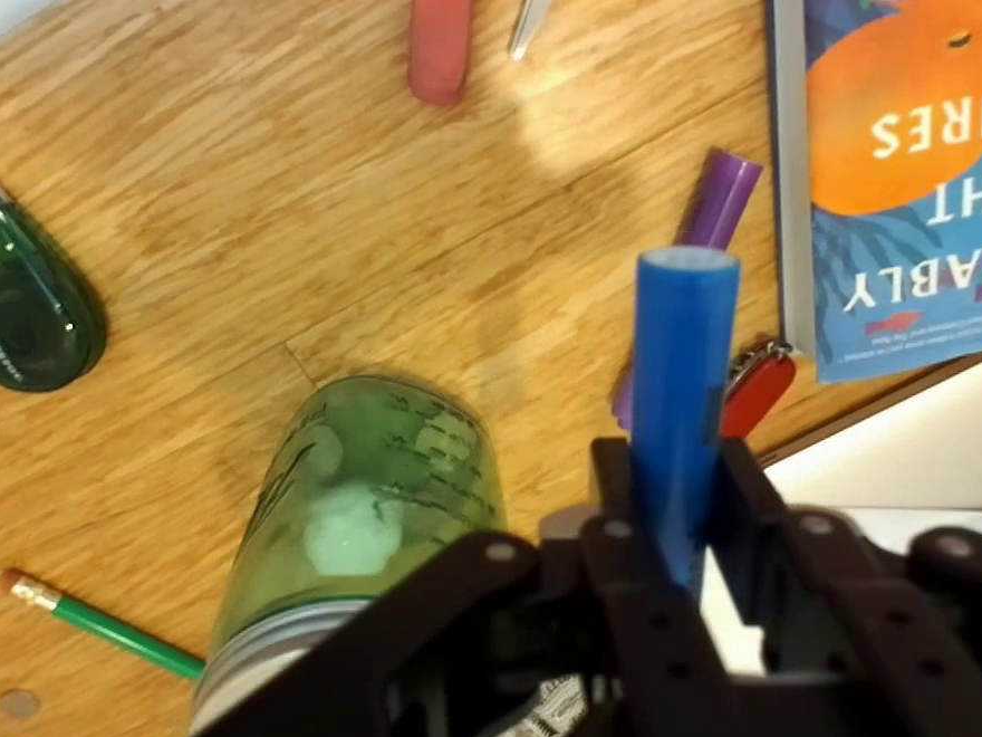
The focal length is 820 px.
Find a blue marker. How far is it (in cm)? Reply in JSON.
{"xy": [686, 280], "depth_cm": 13.9}
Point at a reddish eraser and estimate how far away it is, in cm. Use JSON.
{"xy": [439, 35], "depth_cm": 28.7}
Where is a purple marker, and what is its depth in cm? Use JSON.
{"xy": [716, 208], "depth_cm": 31.0}
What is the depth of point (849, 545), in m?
0.123
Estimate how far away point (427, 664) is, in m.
0.099
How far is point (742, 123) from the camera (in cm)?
31.3
